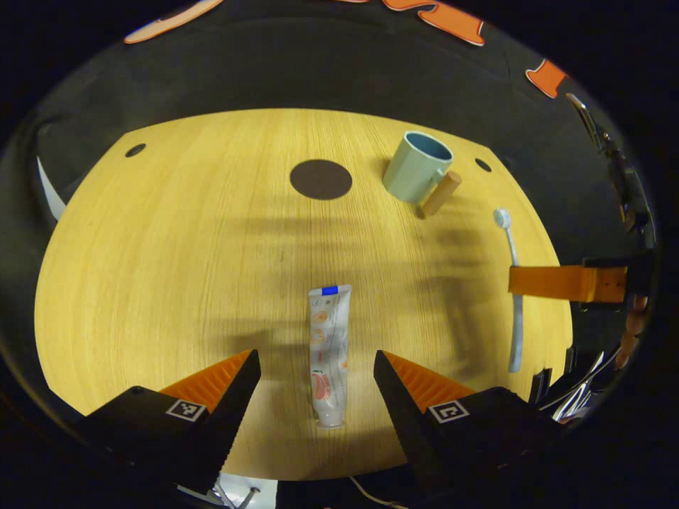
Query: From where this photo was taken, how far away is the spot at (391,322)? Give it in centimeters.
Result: 26.0
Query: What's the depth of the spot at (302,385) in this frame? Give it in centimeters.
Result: 20.2
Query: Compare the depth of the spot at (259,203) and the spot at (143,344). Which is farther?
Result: spot at (259,203)
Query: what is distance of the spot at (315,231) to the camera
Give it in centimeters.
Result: 30.4
